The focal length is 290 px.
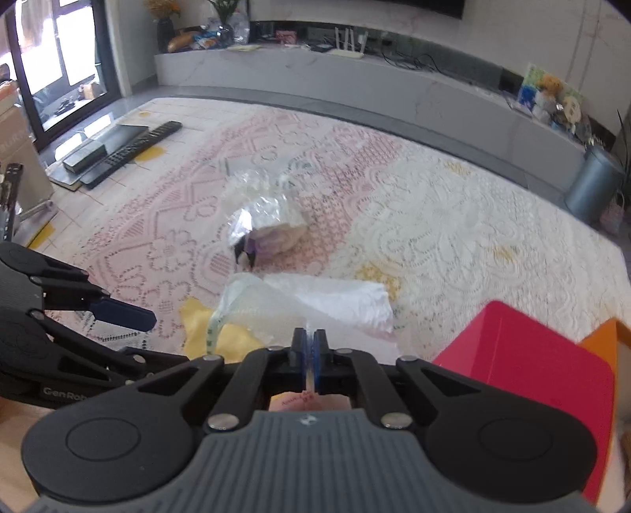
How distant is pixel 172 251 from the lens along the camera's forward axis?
29.3 cm

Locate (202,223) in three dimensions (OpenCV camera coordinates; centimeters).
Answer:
(-12.4, -5.1, 32.1)

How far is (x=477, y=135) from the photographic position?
1275 mm

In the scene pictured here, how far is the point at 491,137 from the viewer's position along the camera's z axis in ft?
4.060

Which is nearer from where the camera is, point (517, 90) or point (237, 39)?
point (517, 90)

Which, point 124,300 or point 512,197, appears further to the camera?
point 512,197

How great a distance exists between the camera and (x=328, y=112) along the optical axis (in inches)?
57.08

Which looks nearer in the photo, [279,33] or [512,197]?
[512,197]

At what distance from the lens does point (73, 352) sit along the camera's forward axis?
10.4 cm

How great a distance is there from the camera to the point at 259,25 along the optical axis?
4.987ft

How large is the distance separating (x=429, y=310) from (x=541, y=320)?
0.148 meters

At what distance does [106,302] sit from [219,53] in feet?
6.719

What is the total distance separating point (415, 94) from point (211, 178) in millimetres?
1386

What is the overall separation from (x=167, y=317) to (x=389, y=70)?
1571 mm

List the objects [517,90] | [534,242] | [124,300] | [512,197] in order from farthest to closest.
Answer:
[517,90]
[512,197]
[534,242]
[124,300]

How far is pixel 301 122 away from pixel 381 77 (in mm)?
1165

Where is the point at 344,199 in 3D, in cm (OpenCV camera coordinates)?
(4.1, -8.4, 35.3)

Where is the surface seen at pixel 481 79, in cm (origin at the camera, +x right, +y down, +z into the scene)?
(98.2, -108.3, 123.1)

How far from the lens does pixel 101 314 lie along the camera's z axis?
0.164m

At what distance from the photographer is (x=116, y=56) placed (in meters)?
1.518

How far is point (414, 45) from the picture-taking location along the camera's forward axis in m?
1.272

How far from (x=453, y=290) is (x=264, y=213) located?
201 mm

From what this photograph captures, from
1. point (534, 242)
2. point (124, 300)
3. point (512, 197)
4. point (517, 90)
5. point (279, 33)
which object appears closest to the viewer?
point (124, 300)
